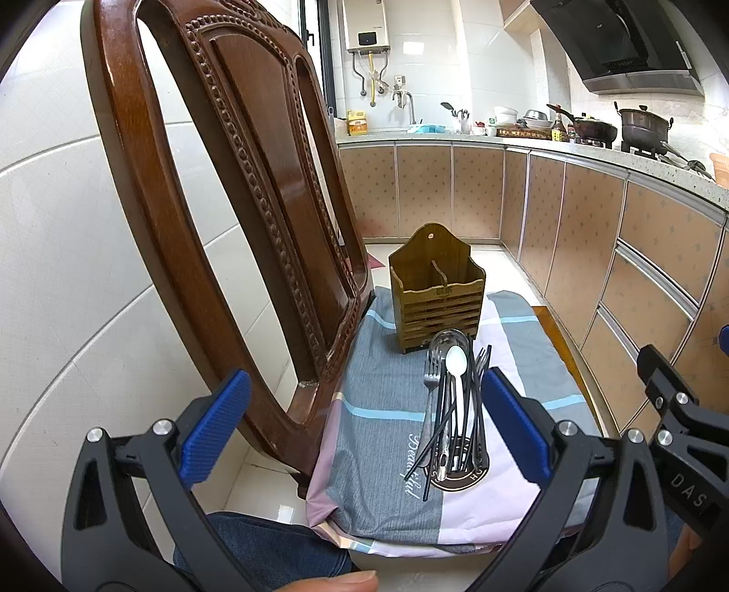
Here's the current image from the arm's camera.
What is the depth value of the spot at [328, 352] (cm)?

35 cm

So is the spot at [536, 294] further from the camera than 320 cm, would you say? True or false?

False

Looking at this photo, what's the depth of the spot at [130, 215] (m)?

0.12 m

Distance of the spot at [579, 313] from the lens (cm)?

87 cm

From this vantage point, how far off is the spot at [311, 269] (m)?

0.33 m

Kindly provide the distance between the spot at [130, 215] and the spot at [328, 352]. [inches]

11 in

